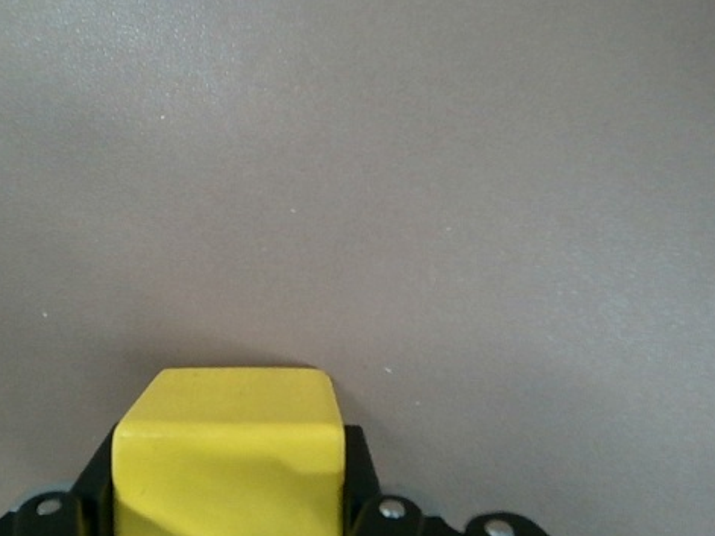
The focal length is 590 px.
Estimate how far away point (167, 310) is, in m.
0.168
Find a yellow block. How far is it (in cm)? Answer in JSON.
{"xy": [226, 457], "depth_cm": 11.7}
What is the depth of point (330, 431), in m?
0.120
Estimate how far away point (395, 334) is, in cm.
16.7
